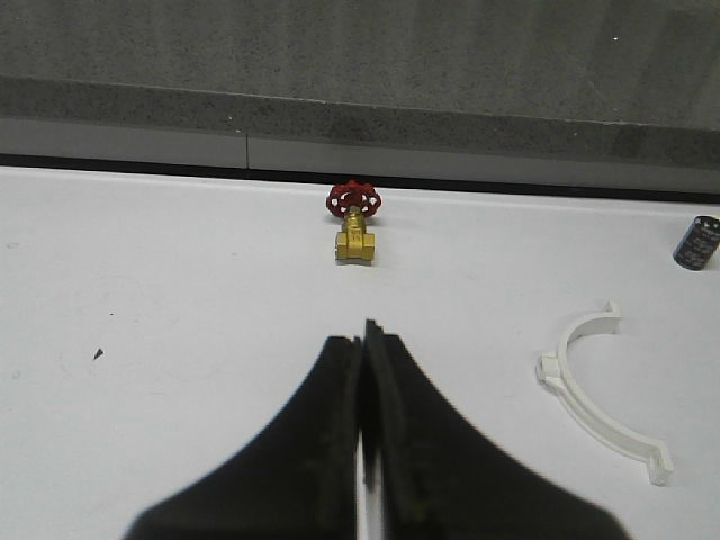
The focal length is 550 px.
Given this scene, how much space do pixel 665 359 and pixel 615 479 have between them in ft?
0.422

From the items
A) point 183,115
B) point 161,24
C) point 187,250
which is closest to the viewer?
point 187,250

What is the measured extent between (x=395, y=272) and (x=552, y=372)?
0.155 m

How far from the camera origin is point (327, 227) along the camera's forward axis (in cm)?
53.1

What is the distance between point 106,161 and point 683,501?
0.569 meters

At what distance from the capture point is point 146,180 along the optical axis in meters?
0.562

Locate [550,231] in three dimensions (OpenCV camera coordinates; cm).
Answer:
(19.1, -1.4, 55.7)

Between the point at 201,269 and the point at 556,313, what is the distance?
30.4cm

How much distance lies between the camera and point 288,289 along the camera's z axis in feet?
1.517

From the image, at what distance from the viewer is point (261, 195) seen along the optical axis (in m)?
0.562

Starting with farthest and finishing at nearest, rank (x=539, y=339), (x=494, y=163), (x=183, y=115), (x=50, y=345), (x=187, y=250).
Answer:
(x=494, y=163), (x=183, y=115), (x=187, y=250), (x=539, y=339), (x=50, y=345)

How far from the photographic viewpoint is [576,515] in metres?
0.060

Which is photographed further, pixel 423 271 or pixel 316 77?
pixel 316 77

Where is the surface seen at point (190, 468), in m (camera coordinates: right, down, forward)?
(-0.104, 0.136, 0.339)

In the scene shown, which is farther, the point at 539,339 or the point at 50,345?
the point at 539,339

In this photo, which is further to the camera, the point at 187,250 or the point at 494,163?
the point at 494,163

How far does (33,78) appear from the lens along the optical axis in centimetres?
49.8

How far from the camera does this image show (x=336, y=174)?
1.940ft

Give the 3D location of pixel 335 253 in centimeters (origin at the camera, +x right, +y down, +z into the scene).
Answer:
(-2.2, 0.8, 48.7)

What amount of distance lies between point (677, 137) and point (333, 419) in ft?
1.938

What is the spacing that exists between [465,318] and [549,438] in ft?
0.372

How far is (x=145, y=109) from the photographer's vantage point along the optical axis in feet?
1.711

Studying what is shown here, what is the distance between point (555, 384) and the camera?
0.401 metres
